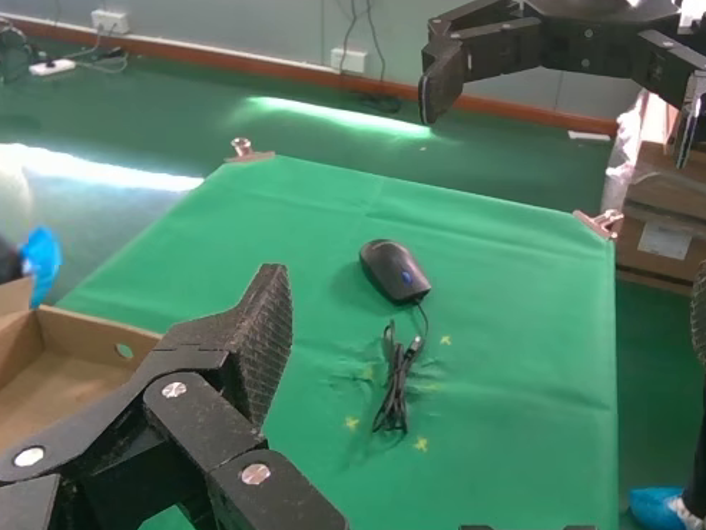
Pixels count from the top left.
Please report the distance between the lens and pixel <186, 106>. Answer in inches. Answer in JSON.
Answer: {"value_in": 106.5}
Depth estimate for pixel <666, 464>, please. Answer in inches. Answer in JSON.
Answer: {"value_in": 51.8}
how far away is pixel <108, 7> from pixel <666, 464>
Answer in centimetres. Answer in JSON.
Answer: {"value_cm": 315.3}
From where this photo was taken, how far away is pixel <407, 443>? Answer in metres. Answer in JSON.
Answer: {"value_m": 0.521}
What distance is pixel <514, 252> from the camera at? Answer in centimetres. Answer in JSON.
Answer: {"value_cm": 71.0}
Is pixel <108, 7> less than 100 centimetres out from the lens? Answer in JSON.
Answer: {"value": false}
